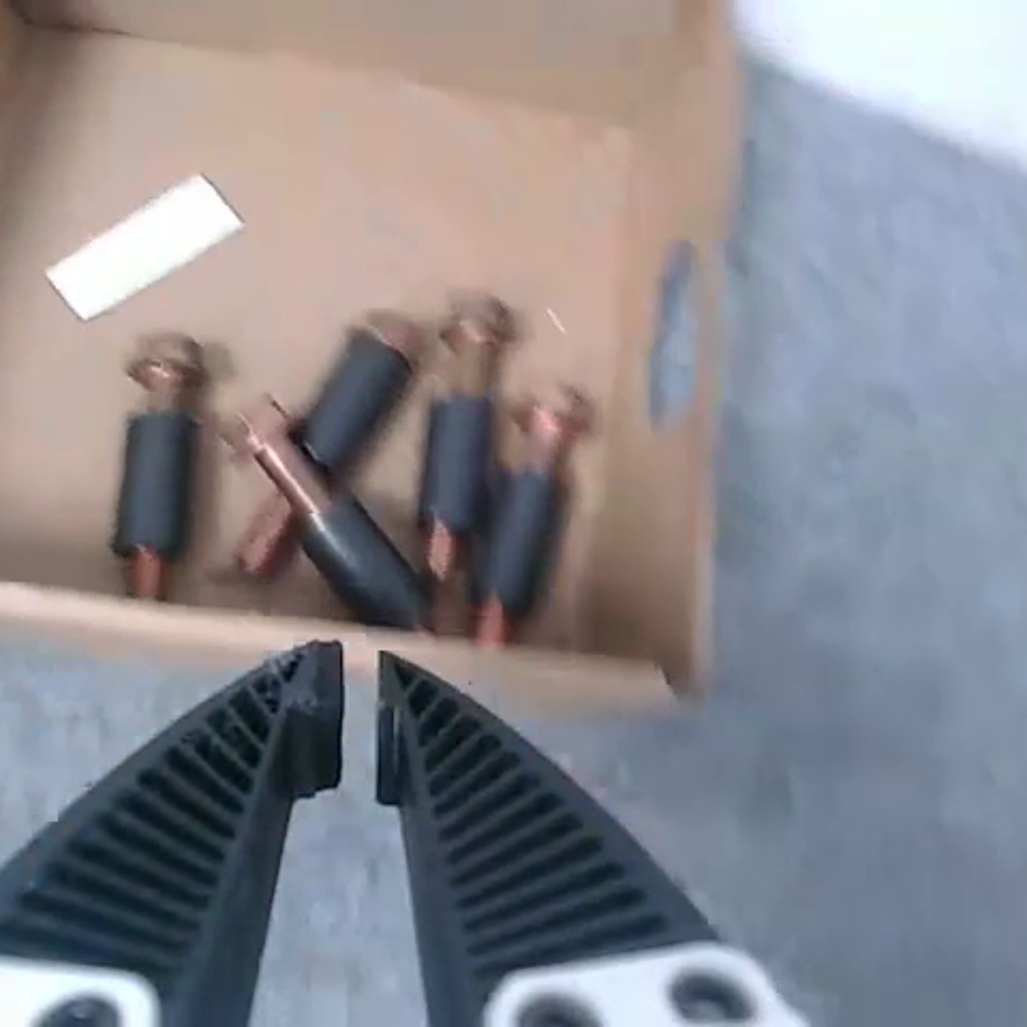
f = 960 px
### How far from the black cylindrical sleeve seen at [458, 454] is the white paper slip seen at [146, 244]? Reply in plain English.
Approximately 10.8 centimeters.

